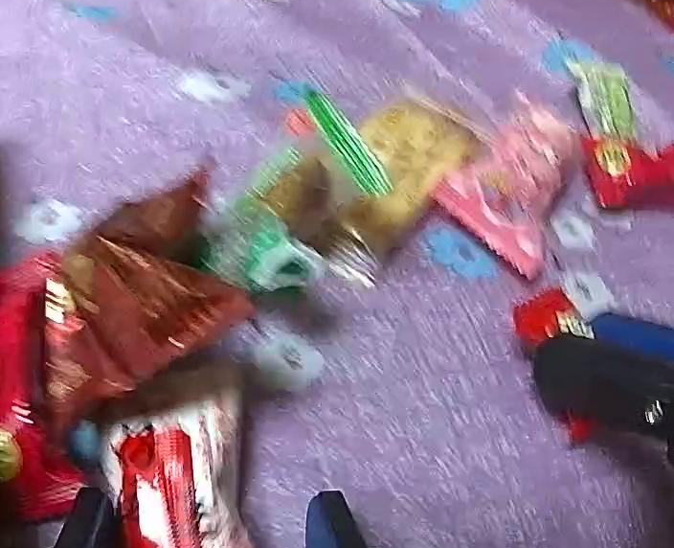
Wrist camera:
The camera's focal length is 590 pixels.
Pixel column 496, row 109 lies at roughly 24.1 cm from the camera.
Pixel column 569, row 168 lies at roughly 20.9 cm from the camera.
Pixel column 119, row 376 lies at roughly 11.6 cm from the camera.
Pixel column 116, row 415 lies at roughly 12.0 cm from the camera.
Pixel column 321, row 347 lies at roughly 15.6 cm from the camera.
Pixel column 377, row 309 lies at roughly 16.7 cm from the camera.
